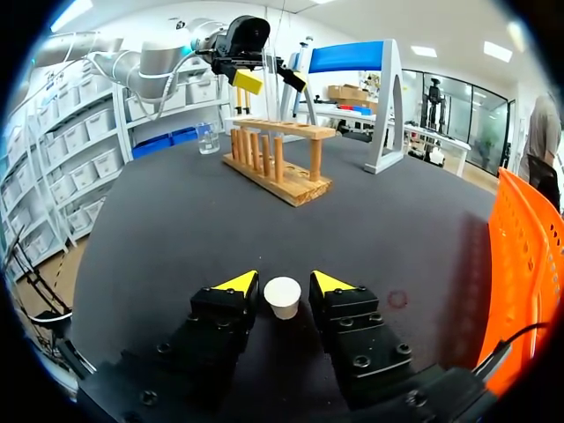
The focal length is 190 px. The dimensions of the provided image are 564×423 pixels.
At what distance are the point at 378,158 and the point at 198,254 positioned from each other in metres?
0.307

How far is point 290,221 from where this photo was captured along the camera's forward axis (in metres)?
0.198

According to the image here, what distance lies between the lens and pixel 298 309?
0.370ft

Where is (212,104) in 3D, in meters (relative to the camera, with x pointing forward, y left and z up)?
(1.556, 0.727, 1.013)

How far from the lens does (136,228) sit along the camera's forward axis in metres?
0.190

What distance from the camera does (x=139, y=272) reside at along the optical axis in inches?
5.21

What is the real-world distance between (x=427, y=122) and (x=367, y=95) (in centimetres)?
205.5

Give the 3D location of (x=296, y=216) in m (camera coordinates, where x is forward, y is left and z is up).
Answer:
(0.205, -0.012, -0.011)

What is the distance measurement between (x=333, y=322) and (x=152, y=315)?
0.134 metres

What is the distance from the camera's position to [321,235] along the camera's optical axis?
0.176 m

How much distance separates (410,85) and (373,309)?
20.712 feet

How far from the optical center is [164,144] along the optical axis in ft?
4.586

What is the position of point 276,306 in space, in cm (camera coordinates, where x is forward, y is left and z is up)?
(9.2, 0.5, -5.5)

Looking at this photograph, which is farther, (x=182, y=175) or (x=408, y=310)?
(x=182, y=175)

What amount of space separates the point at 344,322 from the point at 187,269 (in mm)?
137

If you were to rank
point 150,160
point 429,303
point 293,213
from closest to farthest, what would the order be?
point 429,303 < point 293,213 < point 150,160

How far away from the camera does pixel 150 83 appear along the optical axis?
24.6cm

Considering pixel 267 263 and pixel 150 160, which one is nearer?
pixel 267 263

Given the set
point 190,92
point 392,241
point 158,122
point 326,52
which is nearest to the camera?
point 392,241

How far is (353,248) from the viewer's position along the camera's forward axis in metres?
0.158

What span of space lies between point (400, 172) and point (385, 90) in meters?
0.158

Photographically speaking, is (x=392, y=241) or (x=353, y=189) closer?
(x=392, y=241)

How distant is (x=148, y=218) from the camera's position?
0.687ft
